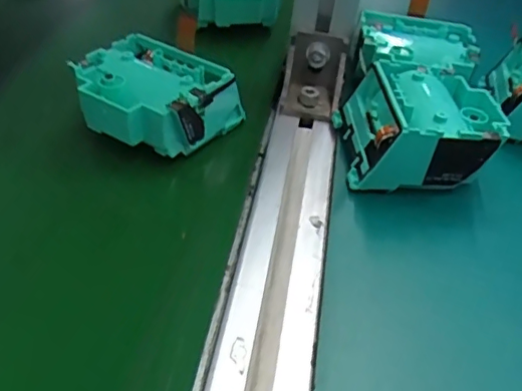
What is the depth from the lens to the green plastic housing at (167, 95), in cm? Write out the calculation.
Edge pixels: (67, 61), (234, 127)
Actual size across the line of sight ≈ 10.2 cm
Size in the image = √((234 − 67)² + (127 − 61)²) = 180 px
Focal length ≈ 560 px
Depth = focal length × actual size ÷ size in the image = 560 × 10.2 ÷ 180 = 31.7 cm
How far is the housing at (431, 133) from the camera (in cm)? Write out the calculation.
Edge pixels: (333, 125), (509, 125)
Actual size across the line of sight ≈ 9.8 cm
Size in the image = 509 − 333 = 176 px
Depth = focal length × actual size ÷ size in the image = 560 × 9.8 ÷ 176 = 31.2 cm
